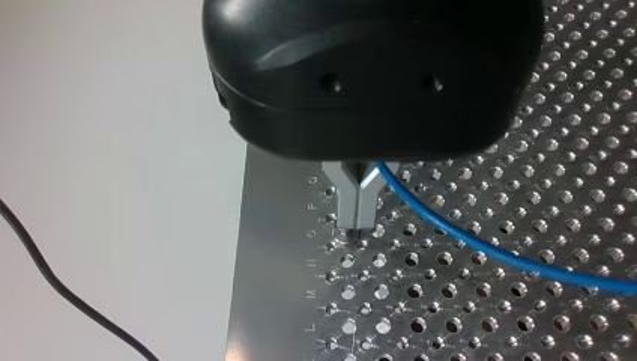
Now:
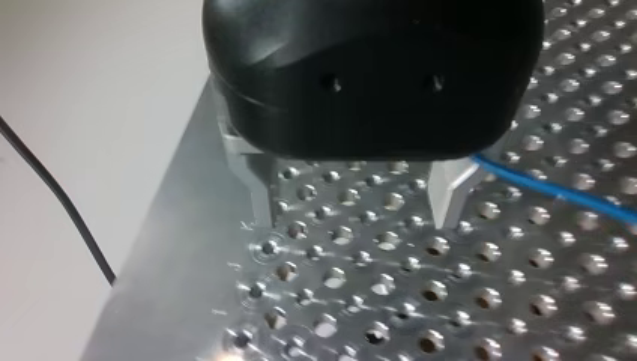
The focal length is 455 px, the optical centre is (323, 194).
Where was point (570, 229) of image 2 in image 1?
[551, 332]
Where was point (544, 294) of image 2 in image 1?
out of view
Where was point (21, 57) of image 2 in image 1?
[61, 214]
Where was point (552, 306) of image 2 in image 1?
out of view
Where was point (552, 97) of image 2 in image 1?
[523, 210]
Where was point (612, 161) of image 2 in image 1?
[574, 267]
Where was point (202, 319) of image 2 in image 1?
out of view
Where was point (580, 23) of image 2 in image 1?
[536, 132]
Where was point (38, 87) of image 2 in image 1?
[89, 246]
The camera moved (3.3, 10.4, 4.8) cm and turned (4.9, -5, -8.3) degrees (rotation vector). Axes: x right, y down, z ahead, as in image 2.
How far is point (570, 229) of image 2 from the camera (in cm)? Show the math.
Match in image 1: (551, 332)
Lens distortion: small
Corrected for the turn = (551, 332) rotated by (-4.9, 5, 8.3) degrees = (584, 421)
Parallax in y = 421 - 229 = 192 px
Pixels from centre = 421 - 194 = 227 px
Depth = (focal length * move down - pixels from centre * move ahead) / parallax = (455 * 10.4 - 227 * 4.8) / 192 = (4732 - 1089.6) / 192 = 3642.4 / 192 = 19.0 cm
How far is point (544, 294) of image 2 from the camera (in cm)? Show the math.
Match in image 1: out of view, so can't triangulate
Depth by eye: about 17.7 cm
